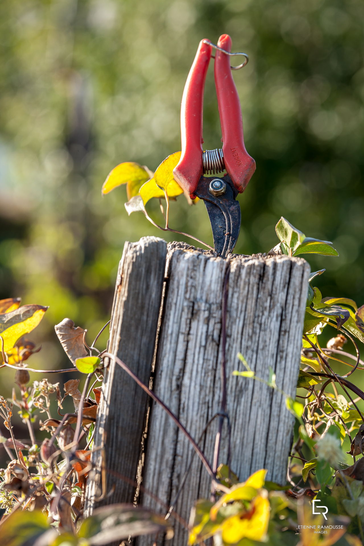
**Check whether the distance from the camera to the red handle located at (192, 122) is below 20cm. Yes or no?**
No

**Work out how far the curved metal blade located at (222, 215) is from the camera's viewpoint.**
45.7cm

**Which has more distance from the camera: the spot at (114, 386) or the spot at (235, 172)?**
The spot at (235, 172)

